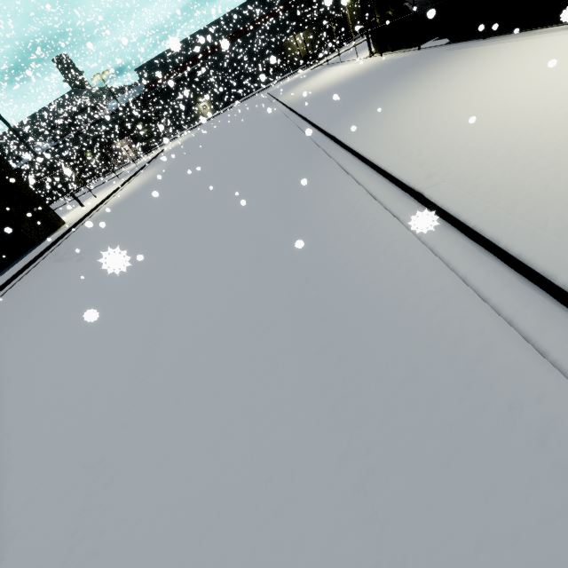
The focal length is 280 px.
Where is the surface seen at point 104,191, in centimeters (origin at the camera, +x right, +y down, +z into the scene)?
(-1715, -885, 2709)

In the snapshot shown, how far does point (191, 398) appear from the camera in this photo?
337cm

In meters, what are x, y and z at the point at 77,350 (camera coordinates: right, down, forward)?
(-4.03, 1.29, 5.54)

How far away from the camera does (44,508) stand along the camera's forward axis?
3088mm

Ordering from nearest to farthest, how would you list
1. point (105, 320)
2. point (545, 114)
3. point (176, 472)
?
1. point (176, 472)
2. point (545, 114)
3. point (105, 320)

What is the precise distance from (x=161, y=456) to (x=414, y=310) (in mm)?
3040

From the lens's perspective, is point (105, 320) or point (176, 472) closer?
point (176, 472)

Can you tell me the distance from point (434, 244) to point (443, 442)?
227cm

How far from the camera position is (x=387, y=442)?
86.5 inches

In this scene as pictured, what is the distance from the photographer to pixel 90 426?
375 centimetres

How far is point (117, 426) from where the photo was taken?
11.6 feet

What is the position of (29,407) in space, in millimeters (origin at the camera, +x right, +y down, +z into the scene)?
(-4218, 2054, 4711)

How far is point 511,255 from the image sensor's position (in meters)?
2.71

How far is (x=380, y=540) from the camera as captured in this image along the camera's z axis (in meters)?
1.81

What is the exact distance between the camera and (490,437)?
1956 mm

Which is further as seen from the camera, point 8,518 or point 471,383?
point 8,518

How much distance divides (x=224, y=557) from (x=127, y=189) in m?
25.5

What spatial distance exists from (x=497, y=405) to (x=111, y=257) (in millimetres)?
2853

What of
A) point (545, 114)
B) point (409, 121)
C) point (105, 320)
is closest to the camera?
point (545, 114)

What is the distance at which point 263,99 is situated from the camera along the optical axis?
32500 millimetres

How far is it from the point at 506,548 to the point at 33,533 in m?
4.17

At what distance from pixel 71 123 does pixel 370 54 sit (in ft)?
193

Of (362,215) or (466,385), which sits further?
(362,215)
